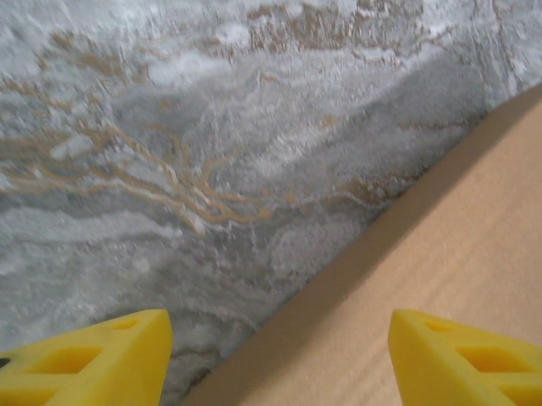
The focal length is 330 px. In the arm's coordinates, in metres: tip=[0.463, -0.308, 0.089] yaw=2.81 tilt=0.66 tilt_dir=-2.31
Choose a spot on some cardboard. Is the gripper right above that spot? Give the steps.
Cardboard: at (454, 253)
Going straight down, the gripper lands at: (238, 298)
Gap right in the picture ≈ 0.072 m
Gap up in the picture ≈ 0.021 m
Picture right, in the arm's axes = (cos(yaw), sin(yaw)) = (cos(2.81), sin(2.81)) = (-0.946, 0.326)
Picture up, in the arm's axes = (-sin(yaw), cos(yaw)) = (-0.326, -0.946)
Move = gap right × picture right + gap up × picture up = 0.072 × (-0.946, 0.326) + 0.021 × (-0.326, -0.946) = (-0.075, 0.004) m
Target = tip + move = (0.463, -0.308) + (-0.075, 0.004) = (0.388, -0.304) m
Length of the move = √((-0.075)² + 0.004²) = 0.075 m
Lined up (within 0.02 m)? 0.075 ≥ 0.02, so no
